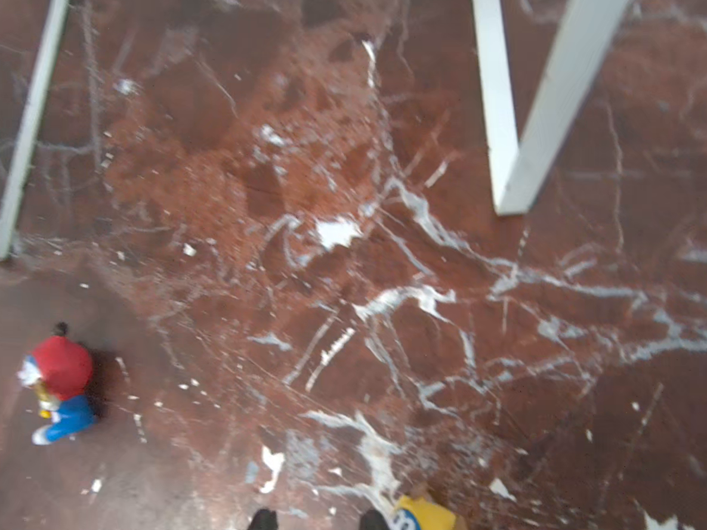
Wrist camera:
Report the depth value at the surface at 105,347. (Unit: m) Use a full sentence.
The distance from the camera to the surface at 105,347 is 0.193 m.
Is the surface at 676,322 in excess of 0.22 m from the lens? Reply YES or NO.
NO
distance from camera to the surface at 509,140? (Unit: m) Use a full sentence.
Measured from the camera, the surface at 509,140 is 0.192 m away.
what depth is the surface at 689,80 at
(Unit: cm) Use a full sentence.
The depth of the surface at 689,80 is 19.0 cm.
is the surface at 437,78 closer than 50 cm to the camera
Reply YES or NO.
YES
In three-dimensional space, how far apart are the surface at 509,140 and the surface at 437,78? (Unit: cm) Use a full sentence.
The distance of the surface at 509,140 from the surface at 437,78 is about 4.9 cm.
